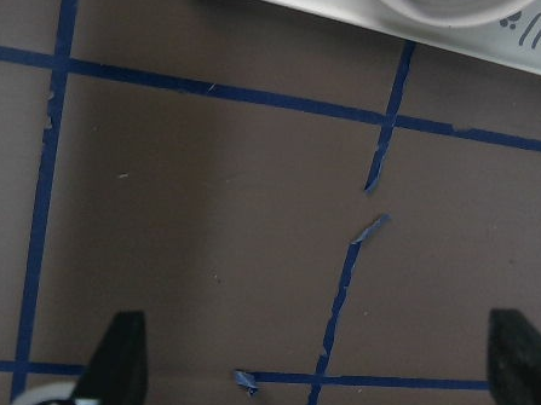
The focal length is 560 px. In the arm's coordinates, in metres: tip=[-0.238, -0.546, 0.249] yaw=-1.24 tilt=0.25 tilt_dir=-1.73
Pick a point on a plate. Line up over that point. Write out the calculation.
Plate: pixel (441, 0)
Where the gripper would land: (208, 126)
Offset right in the picture ≈ 0.172 m
Offset up in the picture ≈ 0.084 m
Picture right, in the arm's axes = (cos(yaw), sin(yaw)) = (cos(-1.24), sin(-1.24)) = (0.325, -0.946)
Picture up, in the arm's axes = (-sin(yaw), cos(yaw)) = (0.946, 0.325)
Move = offset right · picture right + offset up · picture up = 0.172 · (0.325, -0.946) + 0.084 · (0.946, 0.325) = (0.135, -0.135) m
Target = tip + move = (-0.238, -0.546) + (0.135, -0.135) = (-0.103, -0.681) m
Length of the move = √(0.135² + (-0.135)²) = 0.191 m
Already lined up (within 0.02 m)? 0.191 ≥ 0.02, so no
